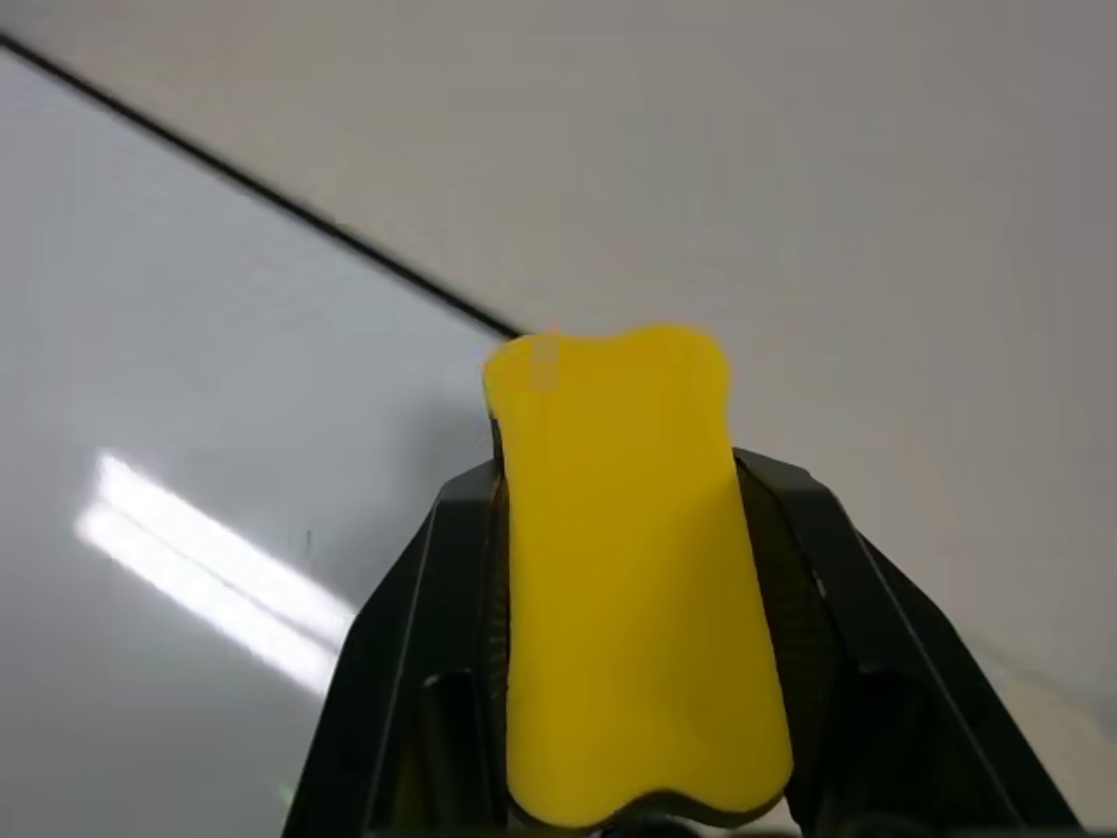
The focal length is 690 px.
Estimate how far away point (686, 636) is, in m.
0.08
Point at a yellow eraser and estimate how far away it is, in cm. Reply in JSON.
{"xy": [646, 685], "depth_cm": 7.8}
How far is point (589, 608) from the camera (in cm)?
8.1
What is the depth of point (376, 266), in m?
0.13
